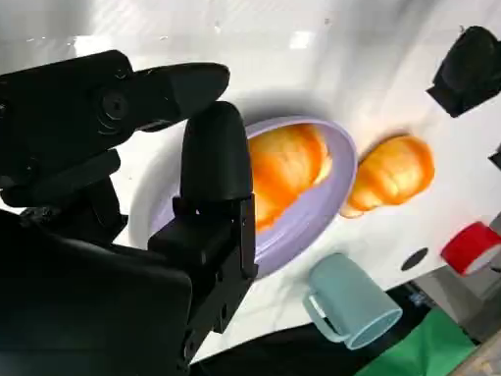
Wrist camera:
To protect a centred gripper from the mug, on which side should a bumper pad go, right or left?
Right

To slide the mug to the nearest side edge of the photo, which way should it move, left or right?
Right

